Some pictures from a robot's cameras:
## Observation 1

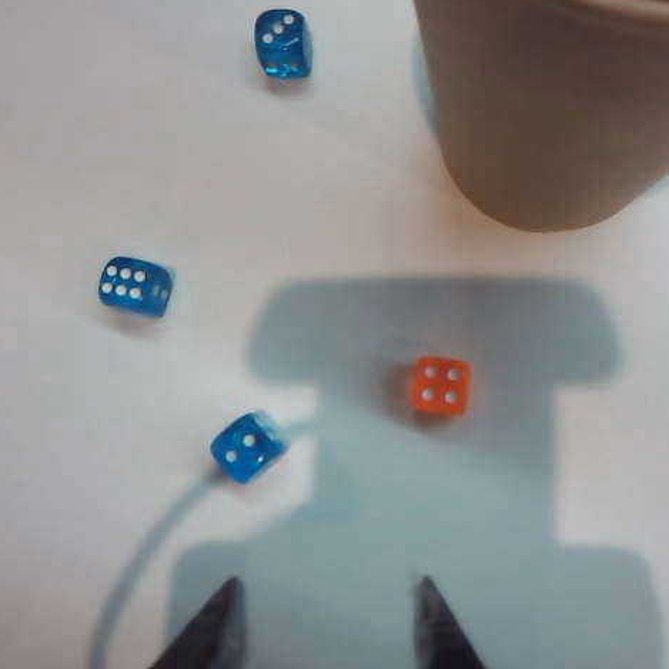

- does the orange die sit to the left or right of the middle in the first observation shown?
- right
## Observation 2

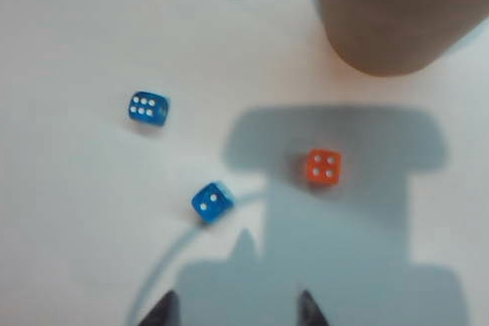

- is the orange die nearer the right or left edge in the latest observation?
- right
